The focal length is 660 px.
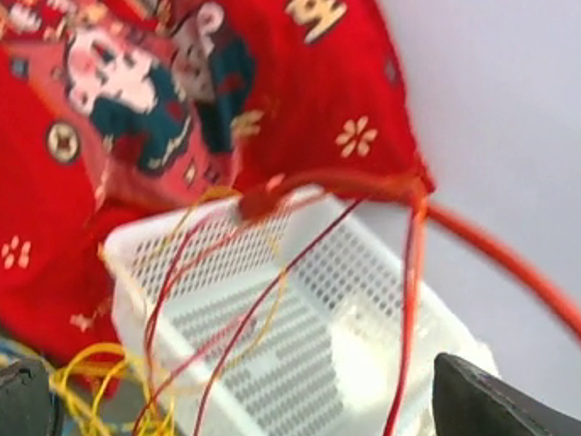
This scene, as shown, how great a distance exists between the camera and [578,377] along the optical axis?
77.7 cm

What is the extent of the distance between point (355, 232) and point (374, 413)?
206 mm

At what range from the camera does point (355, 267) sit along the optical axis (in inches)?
30.02

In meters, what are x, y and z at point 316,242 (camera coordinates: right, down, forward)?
(0.029, 0.029, 0.767)

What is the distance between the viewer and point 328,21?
0.70 m

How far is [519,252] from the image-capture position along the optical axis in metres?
0.78

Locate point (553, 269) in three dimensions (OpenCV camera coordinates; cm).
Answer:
(29.3, 5.9, 76.2)

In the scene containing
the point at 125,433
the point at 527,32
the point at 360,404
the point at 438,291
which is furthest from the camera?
the point at 438,291

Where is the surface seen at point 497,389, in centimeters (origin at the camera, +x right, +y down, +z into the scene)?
(3.7, 3.1, 11.9)

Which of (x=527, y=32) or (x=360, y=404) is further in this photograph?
(x=527, y=32)

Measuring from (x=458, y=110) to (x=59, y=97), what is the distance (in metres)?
0.44

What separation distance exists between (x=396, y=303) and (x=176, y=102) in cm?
32.3

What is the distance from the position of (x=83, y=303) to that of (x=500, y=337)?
0.51 meters

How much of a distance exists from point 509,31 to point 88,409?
1.856 feet

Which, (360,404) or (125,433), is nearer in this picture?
(125,433)

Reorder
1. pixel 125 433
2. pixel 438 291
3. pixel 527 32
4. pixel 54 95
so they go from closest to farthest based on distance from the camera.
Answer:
1. pixel 125 433
2. pixel 54 95
3. pixel 527 32
4. pixel 438 291

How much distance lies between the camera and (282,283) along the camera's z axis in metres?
0.78

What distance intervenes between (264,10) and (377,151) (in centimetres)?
19.2

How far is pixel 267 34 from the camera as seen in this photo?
690 millimetres

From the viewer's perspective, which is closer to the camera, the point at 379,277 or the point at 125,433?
the point at 125,433

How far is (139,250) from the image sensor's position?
55.0cm

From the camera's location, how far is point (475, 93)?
75.9 cm

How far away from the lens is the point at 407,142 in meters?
0.77
